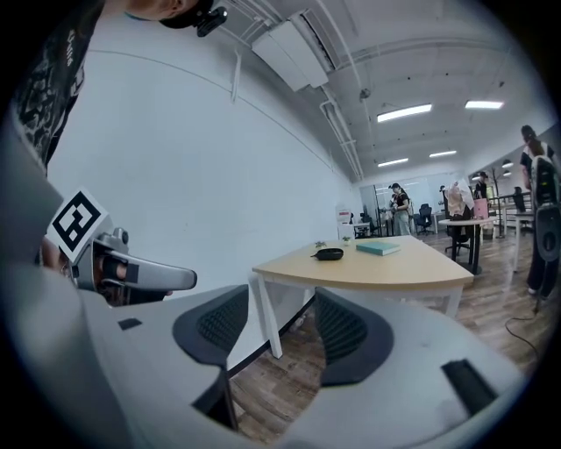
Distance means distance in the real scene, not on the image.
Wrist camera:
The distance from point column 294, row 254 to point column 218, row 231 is 58.5 centimetres.
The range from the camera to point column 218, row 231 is 72.2 centimetres.
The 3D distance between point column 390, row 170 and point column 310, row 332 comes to 604.6 centimetres.
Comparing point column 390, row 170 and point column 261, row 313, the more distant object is point column 390, row 170.
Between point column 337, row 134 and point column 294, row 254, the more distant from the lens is point column 337, row 134.
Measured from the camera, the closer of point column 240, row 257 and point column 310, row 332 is point column 240, row 257.
